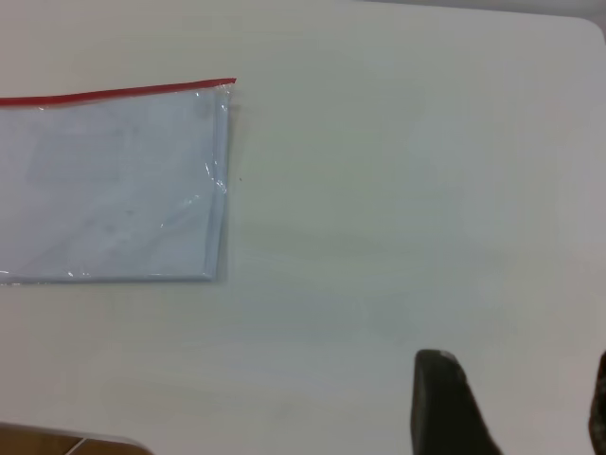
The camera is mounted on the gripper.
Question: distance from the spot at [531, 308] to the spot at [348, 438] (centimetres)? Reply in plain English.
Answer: About 18.5 cm apart.

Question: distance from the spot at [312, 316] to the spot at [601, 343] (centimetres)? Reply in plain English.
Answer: About 22.8 cm apart.

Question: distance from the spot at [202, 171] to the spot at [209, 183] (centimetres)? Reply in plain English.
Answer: About 1.7 cm apart.

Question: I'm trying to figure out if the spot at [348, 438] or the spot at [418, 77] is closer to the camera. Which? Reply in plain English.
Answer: The spot at [348, 438], I think.

